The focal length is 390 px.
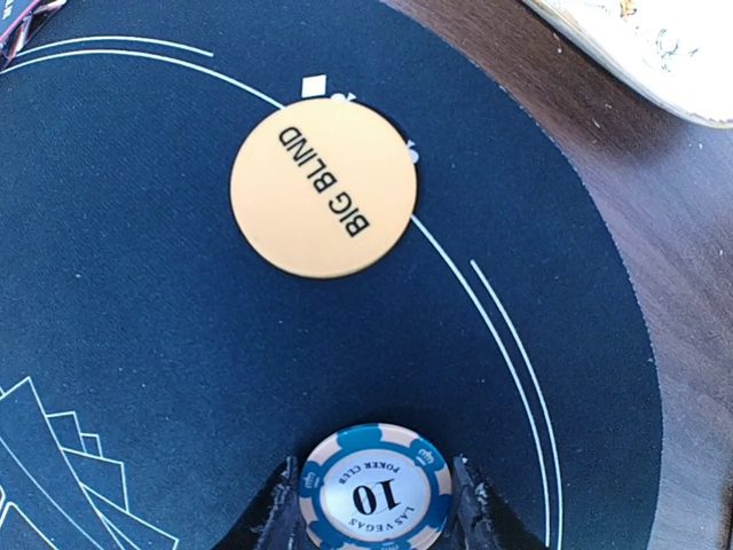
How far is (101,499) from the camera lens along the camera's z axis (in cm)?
8.6

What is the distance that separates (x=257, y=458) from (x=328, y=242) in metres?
0.061

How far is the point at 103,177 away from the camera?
95 millimetres

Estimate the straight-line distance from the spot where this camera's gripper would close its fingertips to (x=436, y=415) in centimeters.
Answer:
2.3

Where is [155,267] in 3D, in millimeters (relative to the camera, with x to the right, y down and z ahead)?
(-59, -1, 94)

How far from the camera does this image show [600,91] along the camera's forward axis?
117 mm

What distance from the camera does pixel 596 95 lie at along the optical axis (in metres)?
0.116

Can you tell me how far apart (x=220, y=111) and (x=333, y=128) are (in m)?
0.034

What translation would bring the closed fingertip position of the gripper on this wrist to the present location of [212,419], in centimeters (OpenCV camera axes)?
(-4.4, -1.5, 0.1)

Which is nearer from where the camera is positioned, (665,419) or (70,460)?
(70,460)

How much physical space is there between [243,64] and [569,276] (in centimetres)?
11.7

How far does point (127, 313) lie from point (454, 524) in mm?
106

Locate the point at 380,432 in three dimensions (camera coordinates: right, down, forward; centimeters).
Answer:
(0.2, 3.9, 8.8)

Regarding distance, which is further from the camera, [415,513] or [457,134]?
[457,134]

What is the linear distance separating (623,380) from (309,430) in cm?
9.9

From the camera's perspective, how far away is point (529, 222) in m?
0.106

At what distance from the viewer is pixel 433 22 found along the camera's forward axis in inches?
4.40

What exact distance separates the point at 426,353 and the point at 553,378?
40 mm

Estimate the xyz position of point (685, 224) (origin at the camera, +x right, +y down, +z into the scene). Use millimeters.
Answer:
(122, -19, 116)

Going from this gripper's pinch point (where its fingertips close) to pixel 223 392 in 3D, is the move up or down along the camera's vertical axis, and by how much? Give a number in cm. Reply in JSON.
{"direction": "up", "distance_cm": 2.3}

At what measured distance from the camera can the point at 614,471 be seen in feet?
0.337

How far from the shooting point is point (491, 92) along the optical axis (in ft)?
0.355

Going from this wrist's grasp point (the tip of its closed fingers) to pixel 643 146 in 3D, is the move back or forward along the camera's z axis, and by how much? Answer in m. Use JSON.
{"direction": "forward", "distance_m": 0.025}

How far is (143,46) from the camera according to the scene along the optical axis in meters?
0.099
